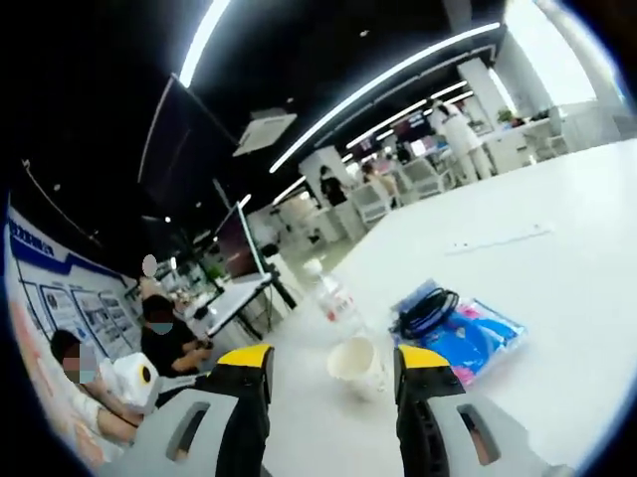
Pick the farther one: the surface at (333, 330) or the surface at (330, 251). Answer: It would be the surface at (330, 251).
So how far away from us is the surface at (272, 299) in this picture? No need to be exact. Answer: It's about 202 cm away.
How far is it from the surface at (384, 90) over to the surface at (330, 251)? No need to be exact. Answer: Estimated: 412 cm.
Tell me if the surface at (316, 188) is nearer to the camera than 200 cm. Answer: No
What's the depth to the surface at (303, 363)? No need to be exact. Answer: Maybe 40 cm.
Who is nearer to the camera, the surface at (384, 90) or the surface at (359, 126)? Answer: The surface at (384, 90) is closer.
